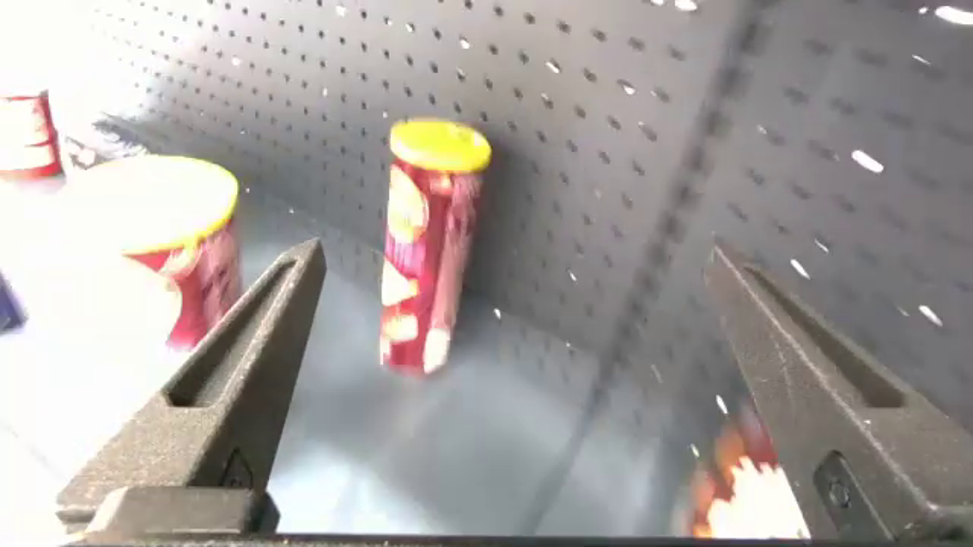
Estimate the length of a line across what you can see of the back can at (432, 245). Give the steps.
True span ≈ 6.1 cm
Endpoints: (384, 243), (468, 248)
Span in pixels = √((468 − 384)² + (248 − 243)²) = 84 px
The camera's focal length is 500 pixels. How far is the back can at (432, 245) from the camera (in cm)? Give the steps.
Depth = focal length × true span / span in pixels = 500 × 6.1 / 84 = 36.3 cm
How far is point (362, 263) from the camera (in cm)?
51.8
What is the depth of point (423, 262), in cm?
36.1
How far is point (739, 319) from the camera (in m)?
0.106
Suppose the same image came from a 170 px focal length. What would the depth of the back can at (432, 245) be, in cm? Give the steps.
Depth = focal length × true span / span in pixels = 170 × 6.1 / 84 = 12.3 cm
